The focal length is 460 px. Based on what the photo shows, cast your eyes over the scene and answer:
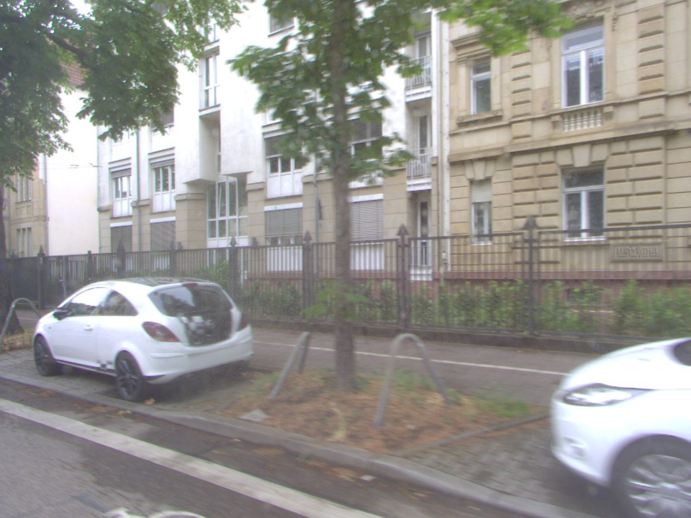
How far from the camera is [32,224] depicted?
33.2 m

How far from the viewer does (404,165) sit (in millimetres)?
5597

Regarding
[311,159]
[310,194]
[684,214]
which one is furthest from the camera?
[310,194]

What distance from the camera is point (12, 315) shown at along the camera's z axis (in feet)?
31.8

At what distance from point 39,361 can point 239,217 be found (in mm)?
14615

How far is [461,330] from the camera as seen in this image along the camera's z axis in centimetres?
931

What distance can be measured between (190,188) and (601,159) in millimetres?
18061

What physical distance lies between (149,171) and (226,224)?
5.73m

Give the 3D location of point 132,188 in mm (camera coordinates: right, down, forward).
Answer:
(-12090, -3827, 27867)

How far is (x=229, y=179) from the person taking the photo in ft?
73.0

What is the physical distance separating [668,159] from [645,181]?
0.72 meters

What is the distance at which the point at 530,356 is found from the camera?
23.3 ft

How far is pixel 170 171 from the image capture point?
24242 mm

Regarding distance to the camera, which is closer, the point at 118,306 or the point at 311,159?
the point at 311,159

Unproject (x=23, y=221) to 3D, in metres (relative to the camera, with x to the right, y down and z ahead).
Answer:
(-21.93, -2.41, 34.09)

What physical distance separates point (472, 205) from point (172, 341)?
11.1 m

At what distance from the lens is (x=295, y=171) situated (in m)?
19.3

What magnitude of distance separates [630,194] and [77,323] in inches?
491

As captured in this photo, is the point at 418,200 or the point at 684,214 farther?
the point at 418,200

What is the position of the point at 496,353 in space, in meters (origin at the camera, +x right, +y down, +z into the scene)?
(2.51, 1.50, 7.46)

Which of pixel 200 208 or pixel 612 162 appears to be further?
pixel 200 208

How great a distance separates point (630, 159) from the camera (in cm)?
1167

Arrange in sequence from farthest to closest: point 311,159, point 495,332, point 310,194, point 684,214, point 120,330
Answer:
point 310,194, point 684,214, point 495,332, point 120,330, point 311,159
